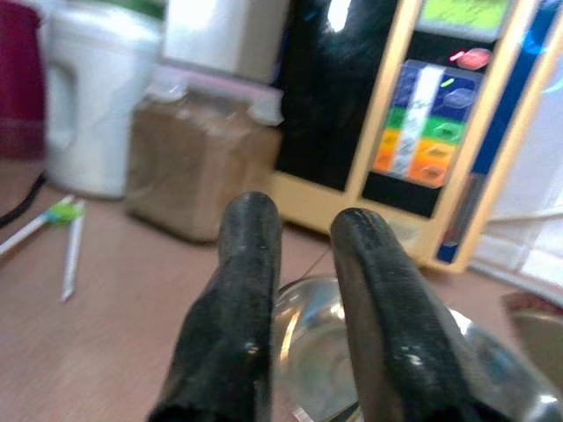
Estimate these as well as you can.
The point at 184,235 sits 30.8 centimetres from the camera.
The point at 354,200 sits 35.0 centimetres from the camera.
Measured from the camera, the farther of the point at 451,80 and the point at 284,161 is the point at 284,161.
